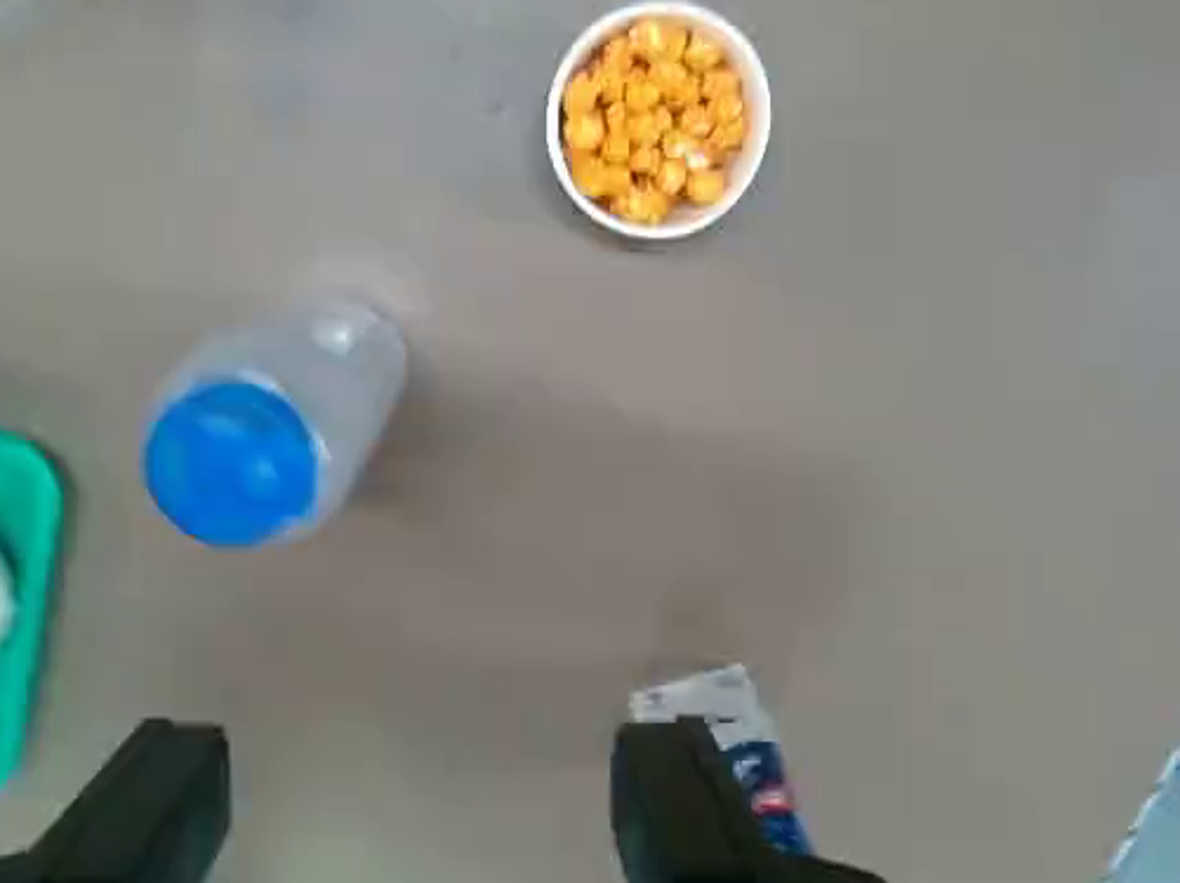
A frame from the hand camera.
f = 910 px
1. For the blue cap @ (229, 453), is its width over 3 centimeters?
yes
2. Checking: how far is the blue cap @ (229, 453) from my camera right now in centimeters? No need to be exact.
33
